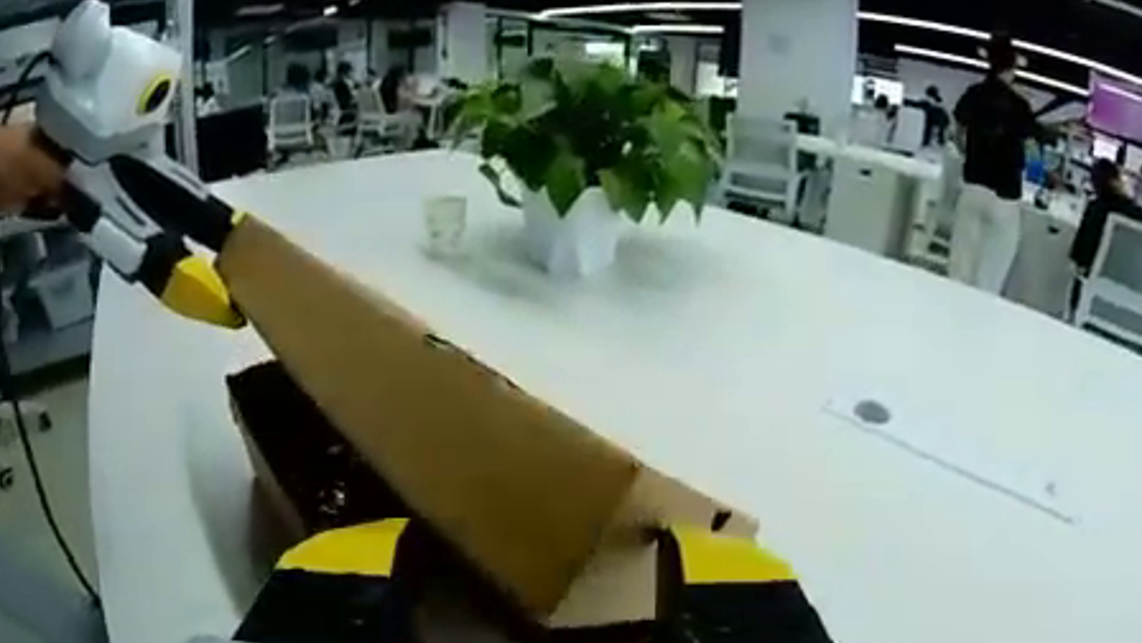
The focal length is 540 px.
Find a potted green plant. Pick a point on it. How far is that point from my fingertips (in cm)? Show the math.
Where the fingertips would meet: at (575, 496), depth ≈ 12.8 cm
Potted green plant: at (600, 144), depth ≈ 64.8 cm
Forward = object depth - fingertip depth = 64.8 - 12.8 = 52.0 cm
Right of the fingertips ≈ 7.5 cm
Down from the fingertips ≈ -21.8 cm
Straight-line distance = √(forward² + right² + down²) = √(52.0² + 7.5² + (-21.8)²) = 56.9 cm
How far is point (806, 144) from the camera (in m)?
2.970
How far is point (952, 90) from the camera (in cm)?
474.7
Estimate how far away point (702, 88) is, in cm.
539.4
